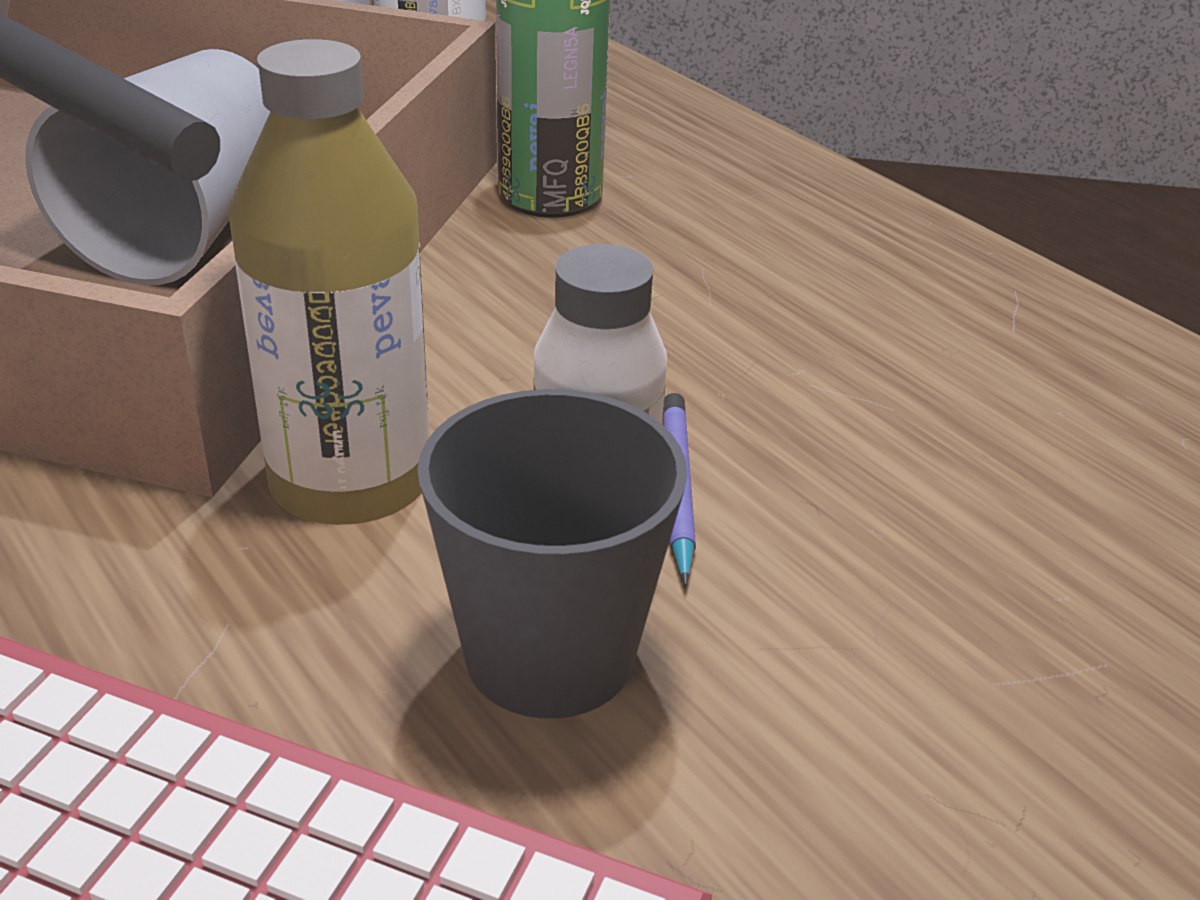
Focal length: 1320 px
depth of the cup seen at (551, 493)
Answer:
approx. 41.3 centimeters
Quick sanity check: the bottle seen at (330, 294) more than 23 centimeters out from the camera?
Answer:
yes
distance camera pixel (227, 606)
Answer:
approx. 42.7 centimeters
From the camera's point of view, which is nearer: pixel (582, 200) or pixel (226, 427)?
Answer:
pixel (226, 427)
I need to know if pixel (670, 426) is closer than 100 centimeters to the camera.
Answer:
yes
What's the depth of pixel (2, 151) in this frame?
Answer:
approx. 68.5 centimeters
